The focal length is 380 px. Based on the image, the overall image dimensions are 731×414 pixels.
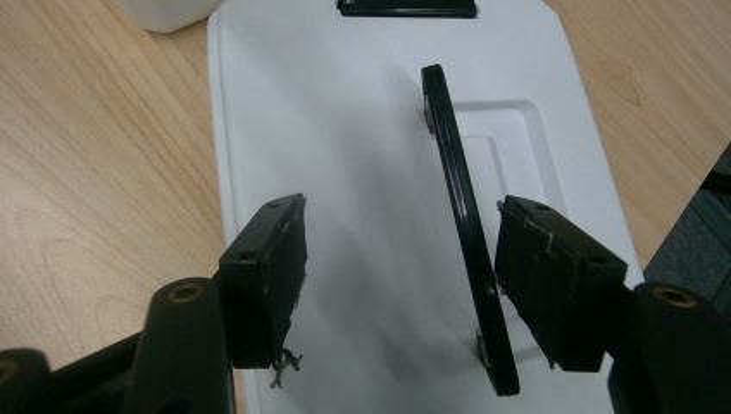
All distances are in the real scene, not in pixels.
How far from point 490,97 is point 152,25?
5.99 inches

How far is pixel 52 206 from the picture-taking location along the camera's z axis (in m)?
0.142

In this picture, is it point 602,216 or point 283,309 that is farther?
point 602,216

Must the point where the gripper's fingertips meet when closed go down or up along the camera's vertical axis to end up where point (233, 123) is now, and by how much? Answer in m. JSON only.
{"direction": "up", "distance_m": 0.039}

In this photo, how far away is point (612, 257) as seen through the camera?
7.0cm

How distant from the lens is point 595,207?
0.176 metres

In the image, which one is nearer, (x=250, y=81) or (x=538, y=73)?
(x=250, y=81)

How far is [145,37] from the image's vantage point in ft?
0.545

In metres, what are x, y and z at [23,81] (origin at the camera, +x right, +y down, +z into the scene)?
(-0.138, -0.050, 0.150)

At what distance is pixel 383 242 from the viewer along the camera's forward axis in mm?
148

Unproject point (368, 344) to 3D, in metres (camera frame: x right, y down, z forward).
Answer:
(0.001, 0.050, 0.137)

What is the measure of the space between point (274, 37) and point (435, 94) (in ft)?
0.262

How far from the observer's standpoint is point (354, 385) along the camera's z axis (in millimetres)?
131

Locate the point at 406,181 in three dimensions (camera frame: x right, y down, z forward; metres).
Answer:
(0.017, -0.010, 0.155)

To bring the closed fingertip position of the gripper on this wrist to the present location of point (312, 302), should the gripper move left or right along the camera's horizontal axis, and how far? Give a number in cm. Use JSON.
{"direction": "left", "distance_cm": 2.7}

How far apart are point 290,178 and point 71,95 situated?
9.9 cm

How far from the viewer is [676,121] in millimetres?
234

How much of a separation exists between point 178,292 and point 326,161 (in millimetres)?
90

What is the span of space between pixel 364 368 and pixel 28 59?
0.182 metres

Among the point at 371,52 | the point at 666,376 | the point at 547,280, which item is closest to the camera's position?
the point at 666,376

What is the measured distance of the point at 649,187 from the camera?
0.216 metres

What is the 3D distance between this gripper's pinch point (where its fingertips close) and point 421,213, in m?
0.044

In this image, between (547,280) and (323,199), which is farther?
(323,199)

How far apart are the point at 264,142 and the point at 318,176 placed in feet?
0.080

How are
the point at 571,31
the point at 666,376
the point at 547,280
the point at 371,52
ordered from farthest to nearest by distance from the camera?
the point at 571,31
the point at 371,52
the point at 547,280
the point at 666,376

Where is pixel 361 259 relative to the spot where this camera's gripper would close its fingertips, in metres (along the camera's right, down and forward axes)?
(-0.010, 0.014, 0.032)

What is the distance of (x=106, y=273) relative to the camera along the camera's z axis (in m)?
0.141
